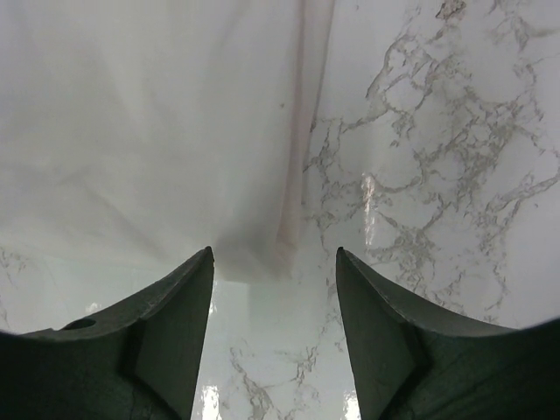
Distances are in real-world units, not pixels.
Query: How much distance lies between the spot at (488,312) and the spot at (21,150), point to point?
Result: approximately 0.264 meters
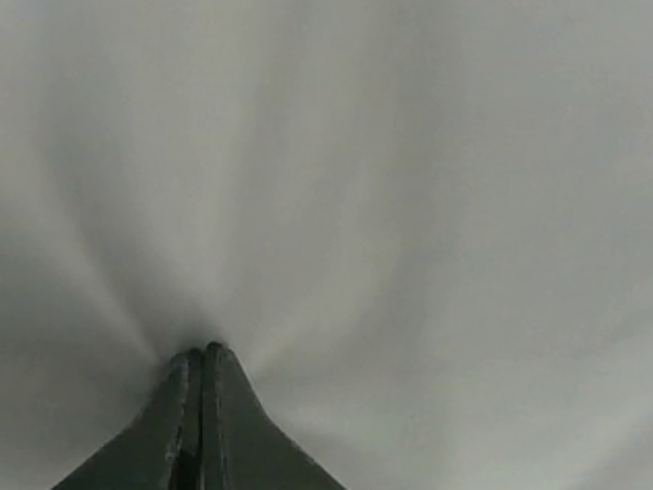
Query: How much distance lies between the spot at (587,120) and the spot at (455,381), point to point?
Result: approximately 0.053 meters
